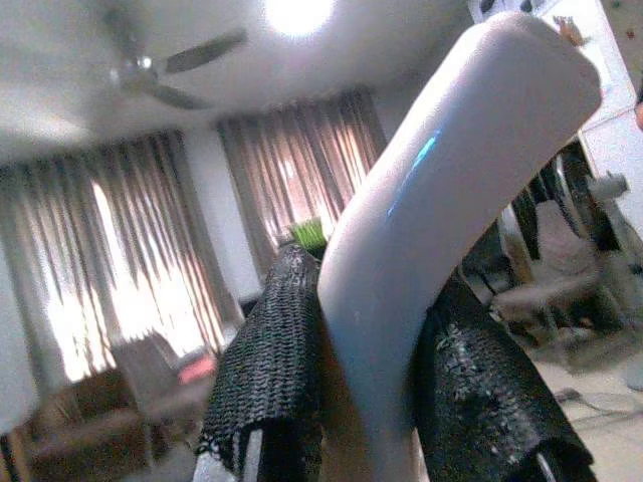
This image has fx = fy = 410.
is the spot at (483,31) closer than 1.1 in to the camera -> no
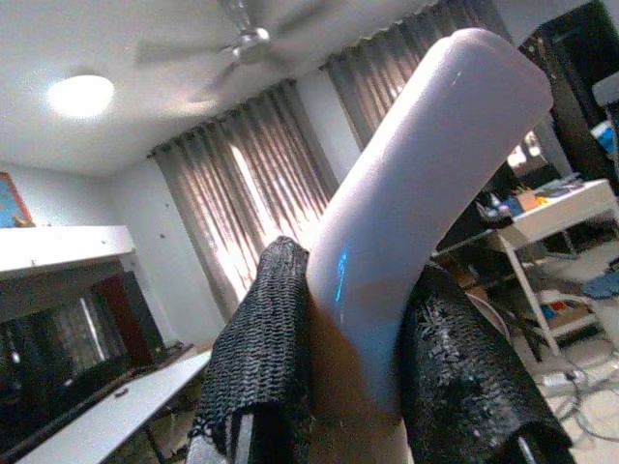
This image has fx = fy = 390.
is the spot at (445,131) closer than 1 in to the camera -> no
